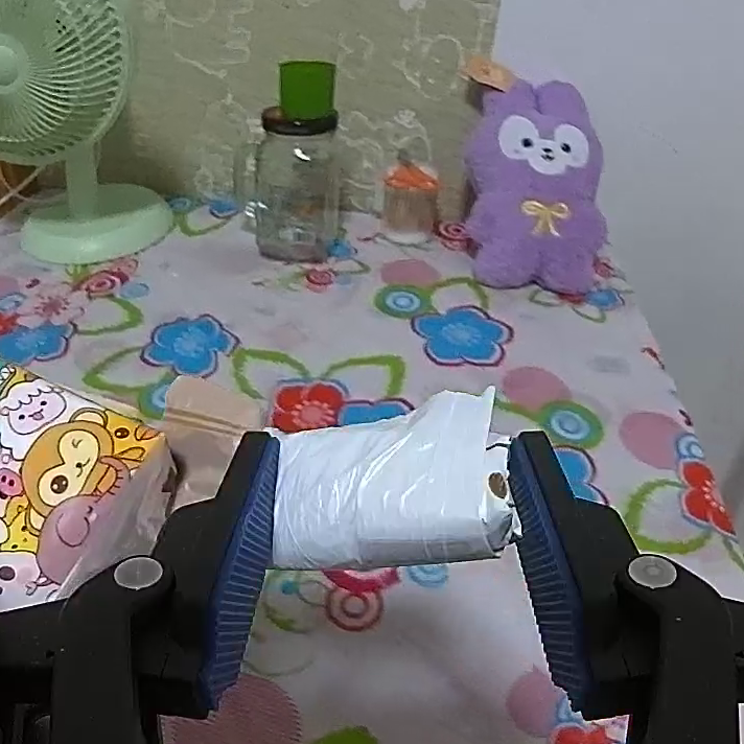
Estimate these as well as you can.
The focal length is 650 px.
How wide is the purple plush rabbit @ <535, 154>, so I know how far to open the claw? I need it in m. 0.119 meters
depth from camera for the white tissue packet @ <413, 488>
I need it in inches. 4.0 inches
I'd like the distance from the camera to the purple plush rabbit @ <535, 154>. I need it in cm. 58.9 centimeters
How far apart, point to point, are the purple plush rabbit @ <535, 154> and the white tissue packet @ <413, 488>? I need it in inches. 20.8 inches
